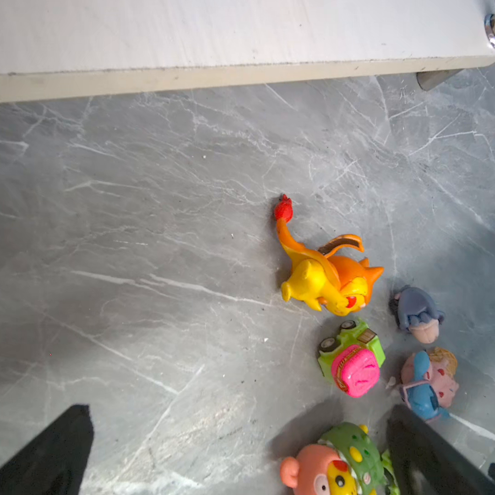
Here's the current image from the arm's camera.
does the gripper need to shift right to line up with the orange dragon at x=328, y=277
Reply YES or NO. YES.
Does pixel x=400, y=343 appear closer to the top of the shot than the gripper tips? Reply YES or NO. YES.
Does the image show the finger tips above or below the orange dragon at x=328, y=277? Below.
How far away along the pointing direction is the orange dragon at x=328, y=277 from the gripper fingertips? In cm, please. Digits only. 10.3
